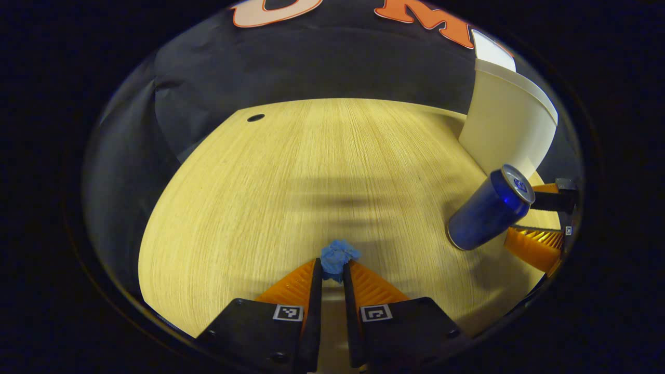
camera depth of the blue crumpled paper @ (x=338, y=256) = 0.127m
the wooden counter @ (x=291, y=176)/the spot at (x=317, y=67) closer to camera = the wooden counter @ (x=291, y=176)
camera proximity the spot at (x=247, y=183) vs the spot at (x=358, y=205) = the spot at (x=358, y=205)
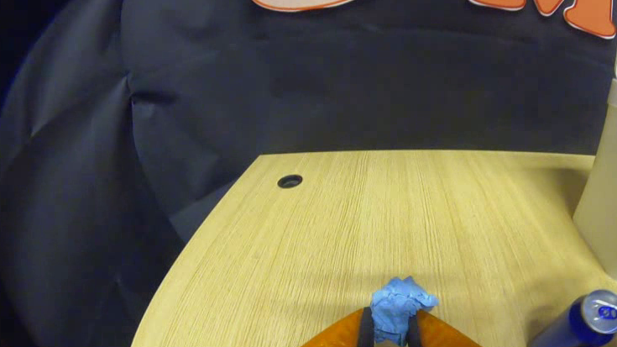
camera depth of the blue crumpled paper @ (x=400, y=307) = 0.114m
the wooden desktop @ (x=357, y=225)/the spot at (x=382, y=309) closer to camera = the spot at (x=382, y=309)
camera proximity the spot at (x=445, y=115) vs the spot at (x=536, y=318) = the spot at (x=536, y=318)
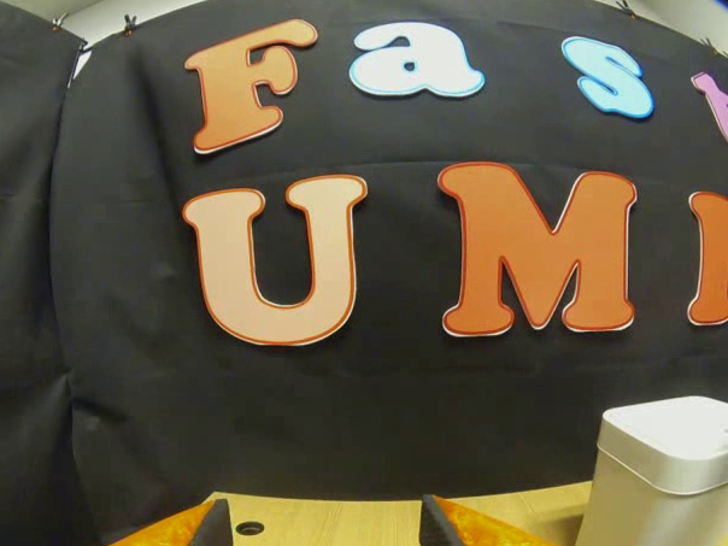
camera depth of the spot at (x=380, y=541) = 0.452m
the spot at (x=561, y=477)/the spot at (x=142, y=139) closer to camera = the spot at (x=561, y=477)
